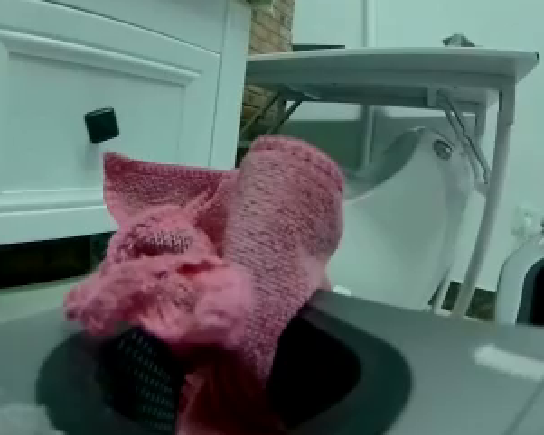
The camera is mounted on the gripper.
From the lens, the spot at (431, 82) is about 21 inches away.
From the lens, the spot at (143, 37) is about 8 inches away.
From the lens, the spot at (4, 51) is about 5 inches away.
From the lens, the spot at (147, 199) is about 4 inches away.
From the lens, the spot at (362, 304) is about 4 inches away.
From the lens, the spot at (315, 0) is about 42 inches away.
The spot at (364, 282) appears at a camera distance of 26 inches.
